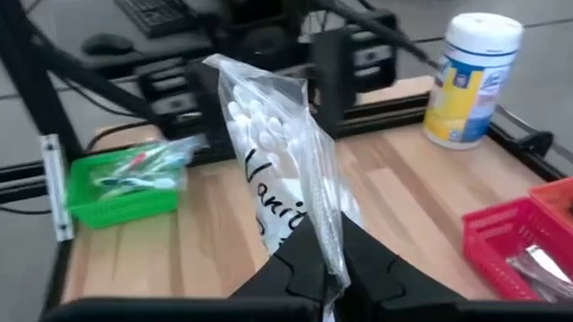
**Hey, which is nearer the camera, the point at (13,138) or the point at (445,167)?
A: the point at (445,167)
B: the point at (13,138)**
A

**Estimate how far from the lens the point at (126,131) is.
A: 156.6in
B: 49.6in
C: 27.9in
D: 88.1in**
C

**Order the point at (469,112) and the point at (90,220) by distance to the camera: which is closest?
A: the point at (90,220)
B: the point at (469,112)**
A

